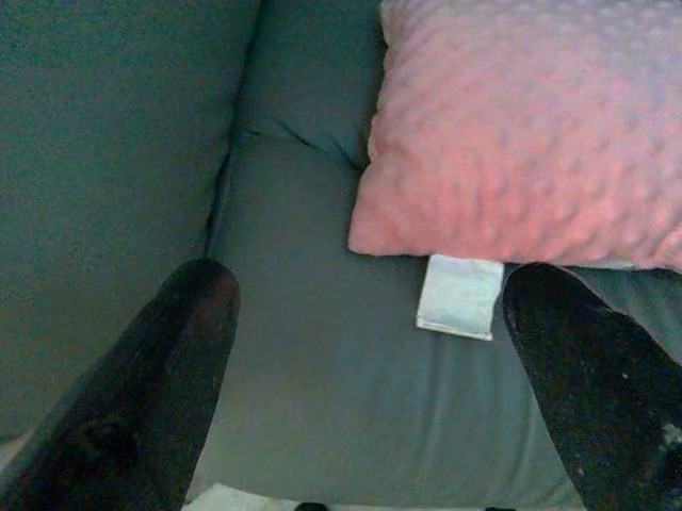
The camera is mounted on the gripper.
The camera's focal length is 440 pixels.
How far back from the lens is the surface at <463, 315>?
Close to 0.26 meters.
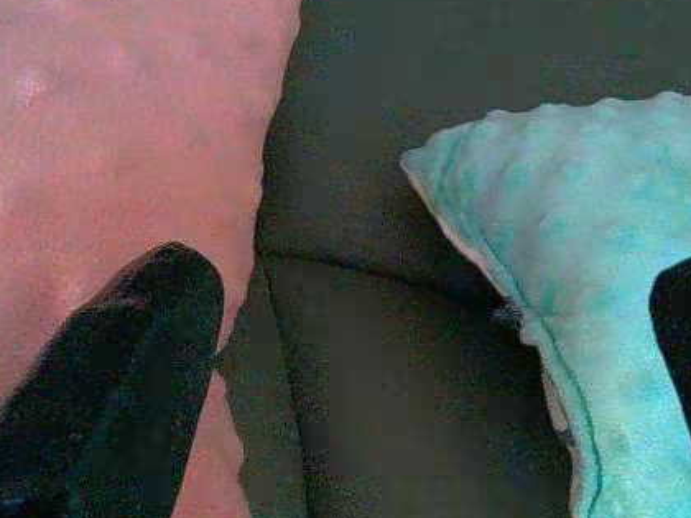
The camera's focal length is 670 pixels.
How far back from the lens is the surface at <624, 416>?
Close to 0.19 meters.
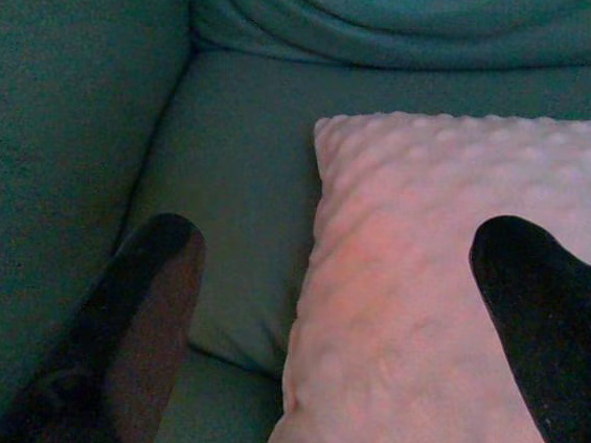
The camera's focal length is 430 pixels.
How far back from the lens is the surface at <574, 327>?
Close to 0.06 meters.
